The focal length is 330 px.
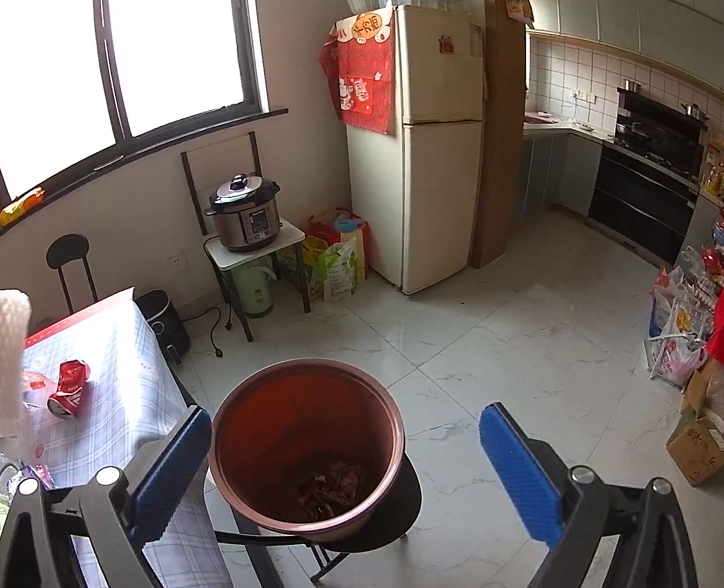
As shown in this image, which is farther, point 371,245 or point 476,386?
point 371,245

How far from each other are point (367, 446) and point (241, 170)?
4.560 ft

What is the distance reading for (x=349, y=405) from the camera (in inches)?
19.26

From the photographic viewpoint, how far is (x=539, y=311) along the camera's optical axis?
157.0cm

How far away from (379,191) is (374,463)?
125.5 cm

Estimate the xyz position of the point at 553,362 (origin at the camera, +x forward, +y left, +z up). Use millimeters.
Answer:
(1301, -873, -297)

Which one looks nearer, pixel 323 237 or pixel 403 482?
pixel 403 482

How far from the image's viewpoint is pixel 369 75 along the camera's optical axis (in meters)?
1.177

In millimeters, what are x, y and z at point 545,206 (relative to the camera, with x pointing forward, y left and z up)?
(2504, -1600, 779)

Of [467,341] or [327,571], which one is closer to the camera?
[327,571]

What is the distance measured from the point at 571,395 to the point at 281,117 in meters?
1.822

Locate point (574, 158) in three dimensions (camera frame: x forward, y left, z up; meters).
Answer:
(2.211, -1.803, 1.160)

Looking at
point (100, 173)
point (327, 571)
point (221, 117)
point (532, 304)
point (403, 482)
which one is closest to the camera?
point (403, 482)

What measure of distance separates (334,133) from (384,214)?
0.541m

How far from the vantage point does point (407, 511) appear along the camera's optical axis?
0.519 metres

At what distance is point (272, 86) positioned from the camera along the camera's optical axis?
1.307 metres

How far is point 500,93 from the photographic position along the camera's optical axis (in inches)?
50.48

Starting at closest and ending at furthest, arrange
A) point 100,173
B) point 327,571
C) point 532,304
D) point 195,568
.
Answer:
point 195,568 → point 327,571 → point 100,173 → point 532,304

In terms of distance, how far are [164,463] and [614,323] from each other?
2032 millimetres

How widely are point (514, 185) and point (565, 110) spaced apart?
5.906 feet

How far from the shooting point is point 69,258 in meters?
0.926

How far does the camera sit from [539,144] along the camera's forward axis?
6.394ft

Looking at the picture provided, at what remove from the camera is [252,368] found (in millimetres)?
1350
